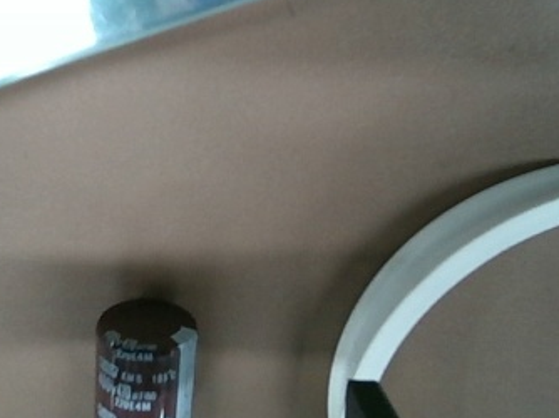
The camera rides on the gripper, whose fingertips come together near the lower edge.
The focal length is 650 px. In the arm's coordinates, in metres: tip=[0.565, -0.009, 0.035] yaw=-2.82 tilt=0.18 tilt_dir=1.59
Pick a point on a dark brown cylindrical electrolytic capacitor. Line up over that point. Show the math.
Dark brown cylindrical electrolytic capacitor: pixel (146, 338)
Where the gripper would land: (161, 376)
Error right in the image ≈ -0.004 m
Error up in the image ≈ 0.009 m
Image right, in the arm's axes = (cos(yaw), sin(yaw)) = (cos(-2.82), sin(-2.82)) = (-0.949, -0.316)
Image up, in the arm's axes = (-sin(yaw), cos(yaw)) = (0.316, -0.949)
Move = error right × image right + error up × image up = -0.004 × (-0.949, -0.316) + 0.009 × (0.316, -0.949) = (0.007, -0.007) m
Target = tip + move = (0.565, -0.009) + (0.007, -0.007) = (0.572, -0.016) m
Distance to move = √(0.007² + (-0.007)²) = 0.010 m
Already lined up (within 0.02 m)? 0.010 < 0.02, so yes
